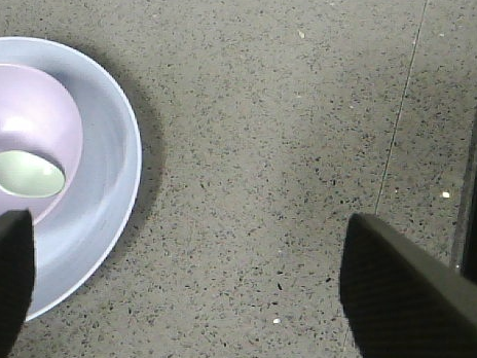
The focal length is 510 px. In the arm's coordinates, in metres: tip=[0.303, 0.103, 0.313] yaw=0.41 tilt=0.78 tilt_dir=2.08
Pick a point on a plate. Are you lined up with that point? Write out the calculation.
Plate: pixel (80, 230)
Spot straight below the gripper: (220, 311)
Offset right in the image ≈ -0.100 m
Offset up in the image ≈ 0.054 m
Image right, in the arm's axes = (cos(yaw), sin(yaw)) = (cos(0.41), sin(0.41)) = (0.917, 0.399)
Image up, in the arm's axes = (-sin(yaw), cos(yaw)) = (-0.399, 0.917)
Move = offset right × image right + offset up × image up = -0.100 × (0.917, 0.399) + 0.054 × (-0.399, 0.917) = (-0.113, 0.010) m
New position = tip + move = (0.303, 0.103) + (-0.113, 0.010) = (0.190, 0.113) m
Distance to move = √((-0.113)² + 0.010²) = 0.113 m
Lined up (within 0.02 m)? 0.113 ≥ 0.02, so no
